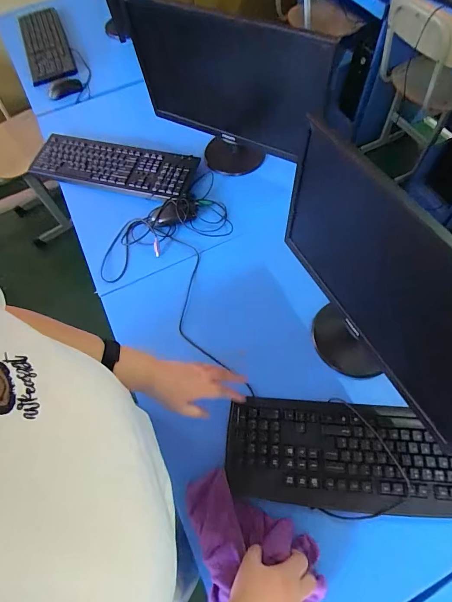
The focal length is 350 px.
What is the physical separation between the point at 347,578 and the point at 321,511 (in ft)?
0.298

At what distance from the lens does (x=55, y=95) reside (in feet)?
3.664

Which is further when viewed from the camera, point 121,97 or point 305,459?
point 121,97

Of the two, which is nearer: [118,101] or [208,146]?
[208,146]

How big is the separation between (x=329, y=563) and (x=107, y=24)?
1721 mm

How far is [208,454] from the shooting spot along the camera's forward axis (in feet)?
1.900

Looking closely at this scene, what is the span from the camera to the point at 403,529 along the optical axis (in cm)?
53.0

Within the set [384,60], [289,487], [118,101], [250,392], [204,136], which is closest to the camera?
[289,487]

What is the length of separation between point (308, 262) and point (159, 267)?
13.00 inches

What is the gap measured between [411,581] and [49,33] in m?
1.831

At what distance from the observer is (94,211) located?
91.5cm

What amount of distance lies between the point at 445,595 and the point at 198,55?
1090 millimetres

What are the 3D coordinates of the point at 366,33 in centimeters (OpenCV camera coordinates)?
(67.9, -129.8, 167.7)

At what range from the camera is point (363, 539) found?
0.530m

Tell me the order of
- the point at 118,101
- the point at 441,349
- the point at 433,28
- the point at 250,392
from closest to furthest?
the point at 441,349, the point at 250,392, the point at 118,101, the point at 433,28

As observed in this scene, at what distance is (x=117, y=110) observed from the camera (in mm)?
1030

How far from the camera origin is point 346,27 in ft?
5.454

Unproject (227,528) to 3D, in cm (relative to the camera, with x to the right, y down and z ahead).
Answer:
(0.2, 34.5, 52.3)

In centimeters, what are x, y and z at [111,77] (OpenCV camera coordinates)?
(-37.2, -72.7, 112.5)

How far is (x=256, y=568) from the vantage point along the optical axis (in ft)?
1.502

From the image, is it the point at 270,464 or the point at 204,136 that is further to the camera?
the point at 204,136

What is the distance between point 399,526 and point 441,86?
1514mm

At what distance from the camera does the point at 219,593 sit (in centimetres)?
47.5
